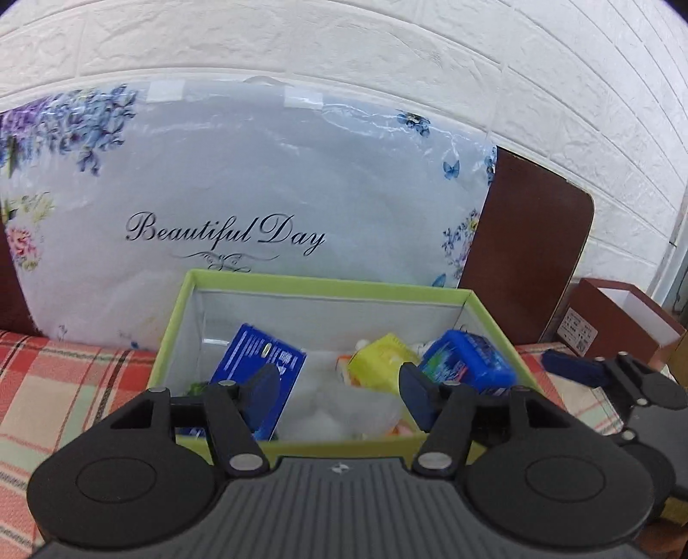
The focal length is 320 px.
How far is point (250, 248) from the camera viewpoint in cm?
26.2

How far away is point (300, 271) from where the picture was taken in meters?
0.283

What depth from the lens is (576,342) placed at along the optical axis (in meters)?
0.407

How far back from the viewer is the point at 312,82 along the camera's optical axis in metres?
0.220

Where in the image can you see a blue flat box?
[260, 361]

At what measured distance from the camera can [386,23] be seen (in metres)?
0.199

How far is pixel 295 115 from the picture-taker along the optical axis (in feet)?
0.698

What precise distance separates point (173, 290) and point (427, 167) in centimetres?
25.3

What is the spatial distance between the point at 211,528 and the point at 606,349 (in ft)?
1.719

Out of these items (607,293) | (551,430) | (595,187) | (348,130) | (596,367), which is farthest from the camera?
(607,293)

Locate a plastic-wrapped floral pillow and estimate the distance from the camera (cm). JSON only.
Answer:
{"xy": [241, 193], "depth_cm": 23.5}

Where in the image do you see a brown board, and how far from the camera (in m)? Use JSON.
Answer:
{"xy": [529, 250], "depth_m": 0.334}

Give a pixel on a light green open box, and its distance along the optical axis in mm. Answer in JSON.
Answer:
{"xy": [326, 283], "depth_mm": 285}

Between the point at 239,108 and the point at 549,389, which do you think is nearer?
the point at 239,108

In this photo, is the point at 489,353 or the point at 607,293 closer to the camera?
the point at 489,353

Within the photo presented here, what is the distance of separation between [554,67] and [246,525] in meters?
0.439

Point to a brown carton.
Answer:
[618, 322]

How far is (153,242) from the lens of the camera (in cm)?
23.7

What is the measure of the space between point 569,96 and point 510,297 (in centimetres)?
27.5

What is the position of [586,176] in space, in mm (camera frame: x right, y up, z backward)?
(339, 158, -323)

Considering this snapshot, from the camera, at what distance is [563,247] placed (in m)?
0.347

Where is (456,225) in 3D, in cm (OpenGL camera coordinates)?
(11.3, 6.4, -29.4)

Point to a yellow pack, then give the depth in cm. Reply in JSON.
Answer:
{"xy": [381, 359], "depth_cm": 25.5}
